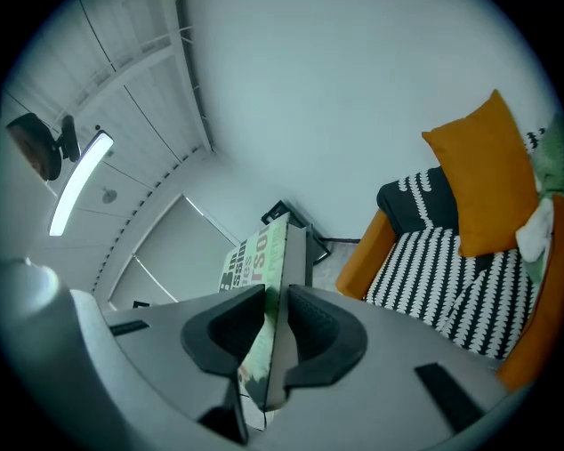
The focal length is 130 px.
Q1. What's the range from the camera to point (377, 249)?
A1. 0.681 m

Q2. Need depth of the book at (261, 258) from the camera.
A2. 0.127 m

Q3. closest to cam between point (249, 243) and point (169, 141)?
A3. Point (249, 243)

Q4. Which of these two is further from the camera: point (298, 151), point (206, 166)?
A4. Point (206, 166)

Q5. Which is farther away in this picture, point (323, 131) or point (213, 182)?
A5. Point (213, 182)

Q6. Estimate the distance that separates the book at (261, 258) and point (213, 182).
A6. 2.704 m

